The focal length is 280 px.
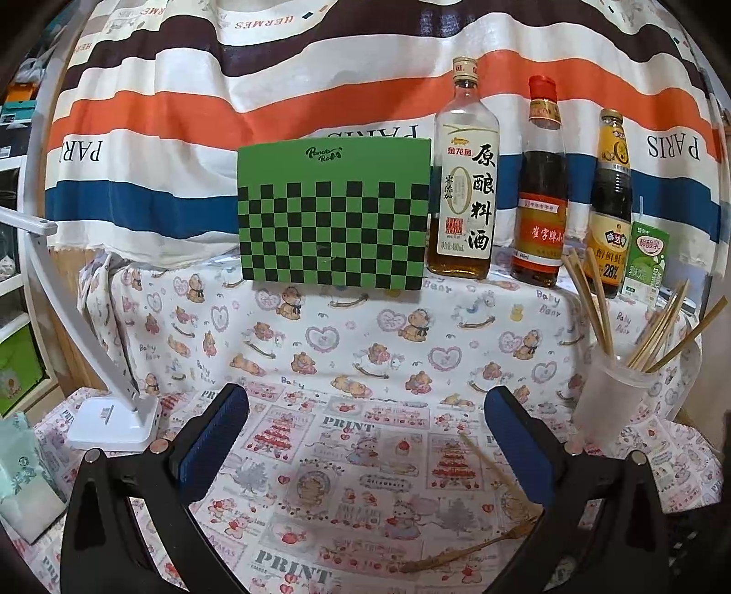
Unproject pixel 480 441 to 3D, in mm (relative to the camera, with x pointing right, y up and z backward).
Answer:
(120, -141, -247)

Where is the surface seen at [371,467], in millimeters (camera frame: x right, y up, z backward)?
(7, -145, -221)

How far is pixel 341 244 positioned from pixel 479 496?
250 millimetres

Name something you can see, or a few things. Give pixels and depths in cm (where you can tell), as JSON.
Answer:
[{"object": "loose chopstick", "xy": [491, 465], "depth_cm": 21.5}, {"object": "green checkered box", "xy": [333, 214], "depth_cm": 22.6}, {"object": "small green carton", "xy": [646, 260]}, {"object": "wooden fork", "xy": [465, 551]}]

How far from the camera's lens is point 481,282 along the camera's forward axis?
0.901ft

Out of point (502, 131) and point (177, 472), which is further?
point (502, 131)

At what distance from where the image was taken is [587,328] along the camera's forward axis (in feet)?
0.825

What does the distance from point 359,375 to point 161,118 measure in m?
0.395

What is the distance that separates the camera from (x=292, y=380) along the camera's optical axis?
319 millimetres

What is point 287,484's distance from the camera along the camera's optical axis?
0.197 metres

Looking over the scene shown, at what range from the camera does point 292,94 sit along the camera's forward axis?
0.797ft

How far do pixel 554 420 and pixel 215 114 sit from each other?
21.48 inches

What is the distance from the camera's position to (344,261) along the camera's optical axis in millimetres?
241

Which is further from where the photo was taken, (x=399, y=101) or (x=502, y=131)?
(x=399, y=101)

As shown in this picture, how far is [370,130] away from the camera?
1.054 ft

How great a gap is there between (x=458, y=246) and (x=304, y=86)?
0.248 m

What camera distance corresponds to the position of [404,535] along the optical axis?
6.08 inches

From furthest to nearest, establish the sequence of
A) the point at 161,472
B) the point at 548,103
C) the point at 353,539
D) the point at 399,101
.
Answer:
1. the point at 399,101
2. the point at 548,103
3. the point at 353,539
4. the point at 161,472
